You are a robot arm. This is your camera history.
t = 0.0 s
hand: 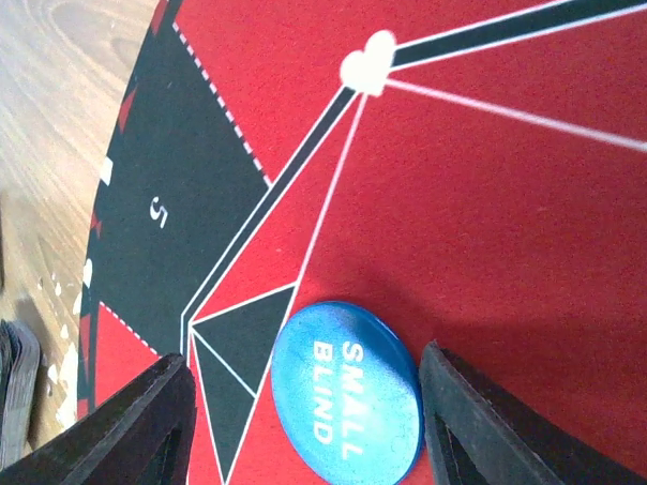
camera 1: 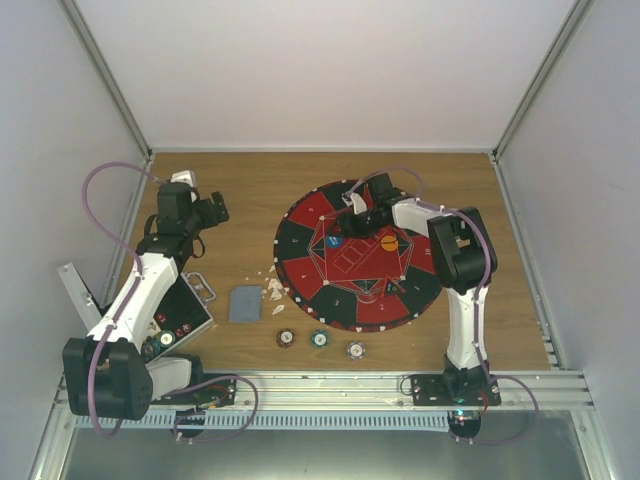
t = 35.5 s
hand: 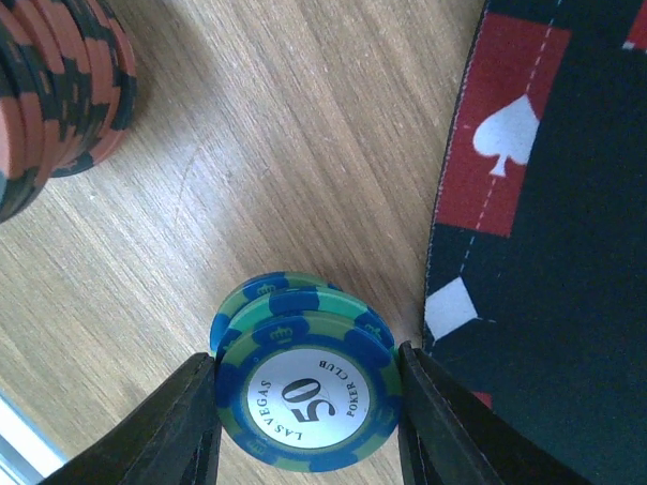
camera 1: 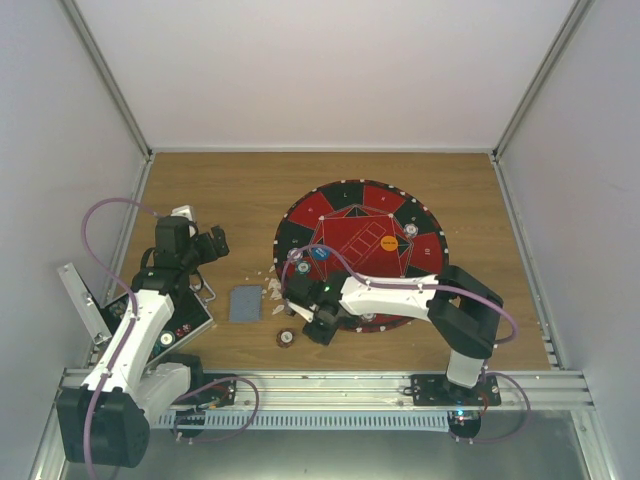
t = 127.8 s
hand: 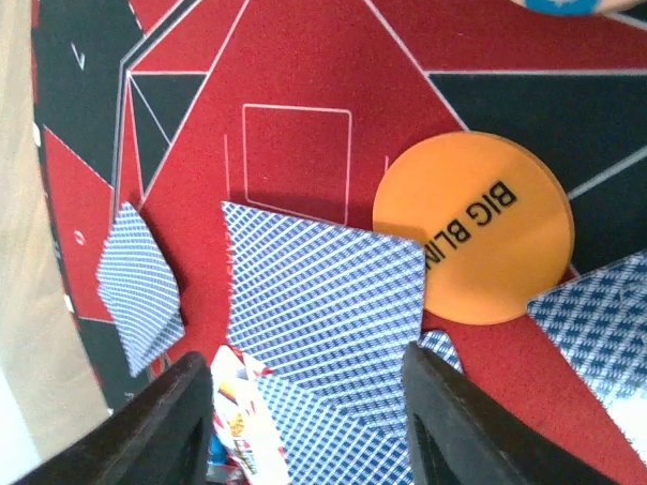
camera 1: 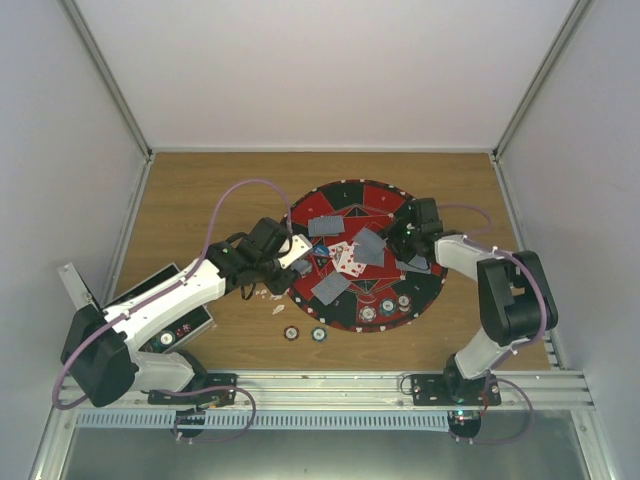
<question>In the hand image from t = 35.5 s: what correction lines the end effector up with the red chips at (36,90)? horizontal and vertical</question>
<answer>37 millimetres to the left, then 64 millimetres up</answer>
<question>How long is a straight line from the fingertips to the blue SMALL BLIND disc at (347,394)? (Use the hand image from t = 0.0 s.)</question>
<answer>16 millimetres</answer>
